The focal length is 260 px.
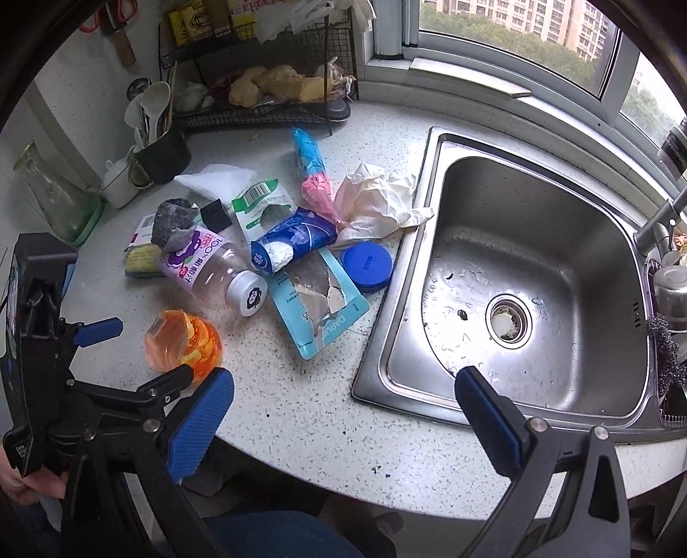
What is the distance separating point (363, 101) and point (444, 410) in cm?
50.7

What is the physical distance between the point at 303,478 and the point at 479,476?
151mm

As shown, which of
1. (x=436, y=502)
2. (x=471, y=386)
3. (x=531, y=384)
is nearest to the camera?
(x=471, y=386)

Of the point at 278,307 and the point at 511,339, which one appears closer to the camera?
the point at 278,307

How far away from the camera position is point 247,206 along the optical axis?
278 mm

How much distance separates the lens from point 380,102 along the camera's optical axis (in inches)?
15.44

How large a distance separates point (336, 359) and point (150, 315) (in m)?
0.231

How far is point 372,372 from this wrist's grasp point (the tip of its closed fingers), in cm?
8.3

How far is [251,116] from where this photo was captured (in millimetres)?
350

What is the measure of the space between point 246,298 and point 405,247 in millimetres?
157

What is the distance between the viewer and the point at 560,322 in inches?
15.16

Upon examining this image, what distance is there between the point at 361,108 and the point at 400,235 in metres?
0.303

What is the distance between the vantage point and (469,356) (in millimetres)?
386

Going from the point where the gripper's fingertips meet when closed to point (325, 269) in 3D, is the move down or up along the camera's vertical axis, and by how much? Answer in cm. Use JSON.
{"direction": "up", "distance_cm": 5.6}

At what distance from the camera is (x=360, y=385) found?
200mm

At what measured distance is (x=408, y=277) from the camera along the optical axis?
238 mm

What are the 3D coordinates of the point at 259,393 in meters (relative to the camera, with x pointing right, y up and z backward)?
(-0.075, -0.089, -0.207)

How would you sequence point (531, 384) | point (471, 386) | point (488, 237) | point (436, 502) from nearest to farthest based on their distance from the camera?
point (471, 386), point (436, 502), point (531, 384), point (488, 237)

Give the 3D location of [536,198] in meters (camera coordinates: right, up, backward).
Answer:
(0.326, 0.160, -0.332)

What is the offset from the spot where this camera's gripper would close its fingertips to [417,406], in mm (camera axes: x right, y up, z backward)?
(57, -56, -61)

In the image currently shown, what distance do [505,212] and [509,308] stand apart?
17.7cm

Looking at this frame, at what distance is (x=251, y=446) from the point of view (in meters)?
0.187

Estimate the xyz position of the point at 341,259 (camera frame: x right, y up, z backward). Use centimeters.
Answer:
(-0.3, 2.9, -23.3)

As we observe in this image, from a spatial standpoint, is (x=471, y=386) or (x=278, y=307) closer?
(x=471, y=386)

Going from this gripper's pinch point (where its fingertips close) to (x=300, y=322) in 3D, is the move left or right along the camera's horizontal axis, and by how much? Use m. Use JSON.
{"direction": "left", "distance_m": 0.038}

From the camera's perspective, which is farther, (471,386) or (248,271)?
(248,271)

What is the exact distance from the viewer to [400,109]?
38.0 centimetres
